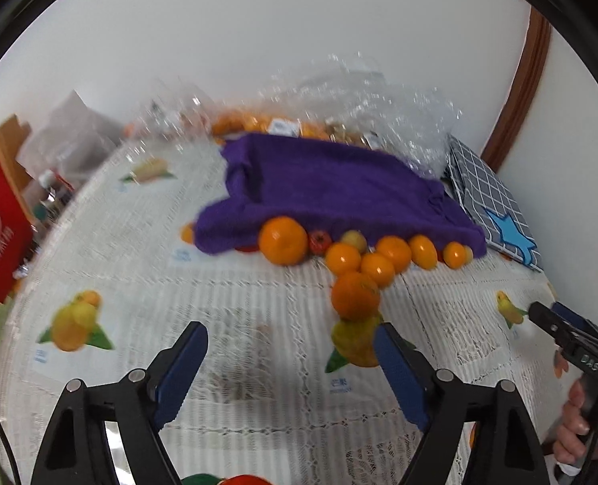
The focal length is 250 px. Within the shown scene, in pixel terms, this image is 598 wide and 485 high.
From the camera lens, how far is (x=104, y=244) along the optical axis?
195mm

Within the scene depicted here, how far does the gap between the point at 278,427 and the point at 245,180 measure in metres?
0.236

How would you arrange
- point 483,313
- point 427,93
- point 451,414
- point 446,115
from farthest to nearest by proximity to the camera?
point 446,115
point 427,93
point 483,313
point 451,414

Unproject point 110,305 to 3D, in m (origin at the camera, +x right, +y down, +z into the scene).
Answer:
(-0.156, 0.049, 0.154)

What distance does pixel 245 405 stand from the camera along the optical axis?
12.9 cm

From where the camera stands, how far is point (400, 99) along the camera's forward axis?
1.284ft

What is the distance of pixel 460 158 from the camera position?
43.5 cm

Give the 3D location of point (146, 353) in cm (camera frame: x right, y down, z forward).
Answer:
(-10.9, 7.7, 13.6)

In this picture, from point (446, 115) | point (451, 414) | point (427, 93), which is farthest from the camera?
point (446, 115)

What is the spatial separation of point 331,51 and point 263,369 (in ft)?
1.861

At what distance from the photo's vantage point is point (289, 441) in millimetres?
116

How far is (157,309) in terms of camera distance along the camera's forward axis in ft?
0.537

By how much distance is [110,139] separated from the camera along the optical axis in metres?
0.462

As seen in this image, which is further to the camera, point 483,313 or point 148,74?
point 148,74

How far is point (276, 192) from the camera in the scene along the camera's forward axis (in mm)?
299

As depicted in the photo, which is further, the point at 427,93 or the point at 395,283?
the point at 427,93

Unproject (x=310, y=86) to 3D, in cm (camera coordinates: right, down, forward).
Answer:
(2.6, -32.9, 44.1)

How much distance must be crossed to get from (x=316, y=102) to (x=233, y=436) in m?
0.538

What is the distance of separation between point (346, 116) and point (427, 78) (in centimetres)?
26.5

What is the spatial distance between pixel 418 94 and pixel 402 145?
114 mm

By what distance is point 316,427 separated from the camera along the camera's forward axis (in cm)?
12.6

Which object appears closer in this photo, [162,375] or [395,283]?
[162,375]

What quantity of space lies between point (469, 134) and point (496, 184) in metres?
0.206
